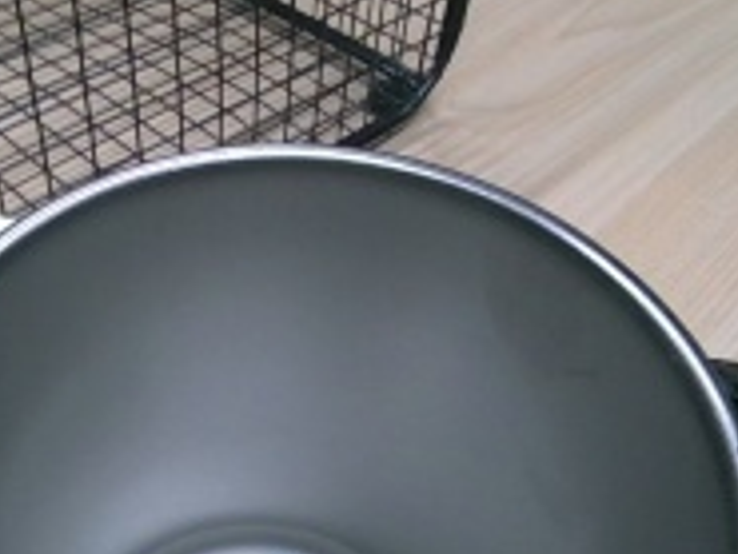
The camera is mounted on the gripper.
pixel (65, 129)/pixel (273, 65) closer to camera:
Pixel (65, 129).
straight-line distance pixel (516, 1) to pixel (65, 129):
202 millimeters.
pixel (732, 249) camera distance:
294 millimeters.
